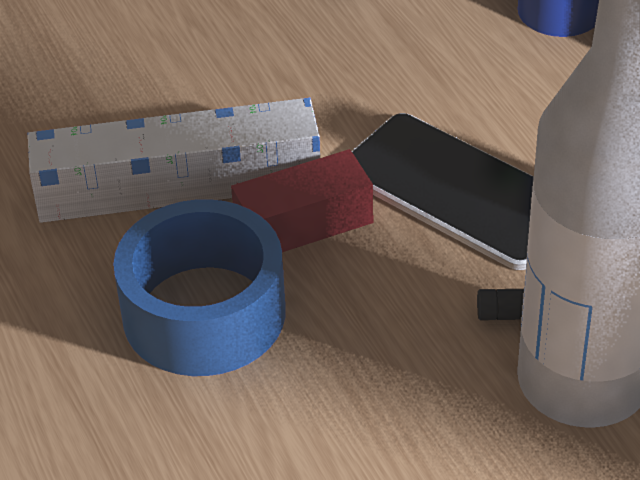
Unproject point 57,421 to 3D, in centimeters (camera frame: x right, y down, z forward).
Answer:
(-14.9, 10.3, 96.6)

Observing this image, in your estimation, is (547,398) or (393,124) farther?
(393,124)

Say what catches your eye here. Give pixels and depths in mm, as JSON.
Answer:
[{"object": "block", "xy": [311, 199], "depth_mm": 1038}]

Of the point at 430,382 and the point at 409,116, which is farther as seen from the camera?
the point at 409,116

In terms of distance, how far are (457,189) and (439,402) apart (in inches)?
6.55

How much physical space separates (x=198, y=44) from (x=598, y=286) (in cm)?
43.1

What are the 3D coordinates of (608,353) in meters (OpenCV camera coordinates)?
(0.153, 0.060, 0.908)

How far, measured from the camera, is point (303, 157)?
1.07 meters

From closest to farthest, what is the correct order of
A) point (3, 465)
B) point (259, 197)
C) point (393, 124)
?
point (3, 465) < point (259, 197) < point (393, 124)

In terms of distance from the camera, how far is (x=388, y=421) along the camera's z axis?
3.148ft

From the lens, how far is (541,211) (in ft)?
2.84

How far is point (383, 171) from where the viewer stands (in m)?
1.09

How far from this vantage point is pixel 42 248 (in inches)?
41.84

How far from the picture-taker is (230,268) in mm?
1043

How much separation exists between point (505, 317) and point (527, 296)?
8.2cm

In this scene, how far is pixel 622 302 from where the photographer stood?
2.886 ft

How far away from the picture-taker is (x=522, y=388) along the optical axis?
3.184 ft

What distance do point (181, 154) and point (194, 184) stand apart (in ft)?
0.09
